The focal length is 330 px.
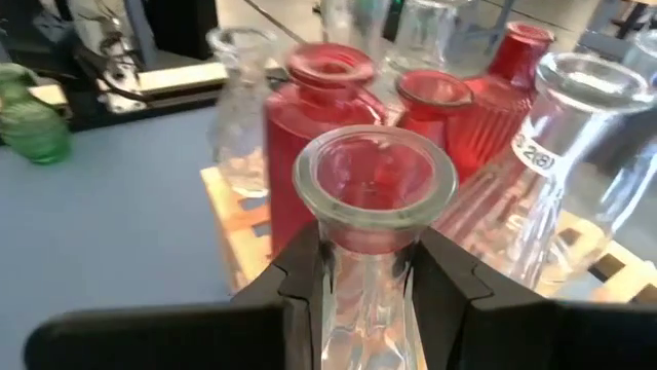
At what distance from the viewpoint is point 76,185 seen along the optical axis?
472mm

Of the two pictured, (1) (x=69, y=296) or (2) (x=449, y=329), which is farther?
(1) (x=69, y=296)

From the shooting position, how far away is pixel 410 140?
0.10 meters

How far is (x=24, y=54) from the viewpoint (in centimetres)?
46.1

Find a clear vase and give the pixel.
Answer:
[375, 176]

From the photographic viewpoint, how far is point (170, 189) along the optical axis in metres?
0.48

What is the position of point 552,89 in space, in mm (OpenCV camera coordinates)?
(76, -32, 112)

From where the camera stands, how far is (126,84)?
0.61 metres

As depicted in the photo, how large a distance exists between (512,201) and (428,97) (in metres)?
0.07

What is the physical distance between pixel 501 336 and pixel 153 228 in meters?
0.45

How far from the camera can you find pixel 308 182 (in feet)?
0.28

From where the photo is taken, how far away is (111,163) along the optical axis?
20.09 inches

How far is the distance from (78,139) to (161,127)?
127 millimetres

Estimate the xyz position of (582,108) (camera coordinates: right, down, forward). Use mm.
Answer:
(83, -25, 108)

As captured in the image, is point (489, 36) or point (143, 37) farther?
point (489, 36)

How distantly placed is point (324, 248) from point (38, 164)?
59.1 centimetres

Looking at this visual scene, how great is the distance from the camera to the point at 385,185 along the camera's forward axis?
0.338ft

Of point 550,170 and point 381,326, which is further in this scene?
point 550,170
